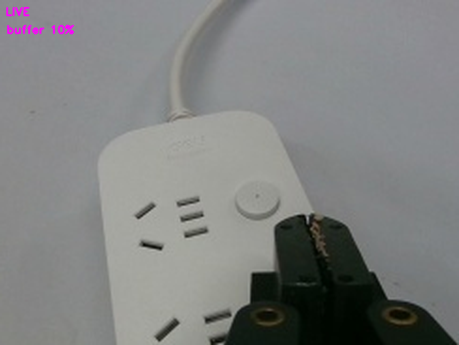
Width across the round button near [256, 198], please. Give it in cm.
1.4 centimeters.

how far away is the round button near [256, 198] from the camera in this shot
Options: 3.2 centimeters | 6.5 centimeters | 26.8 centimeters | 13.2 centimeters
13.2 centimeters

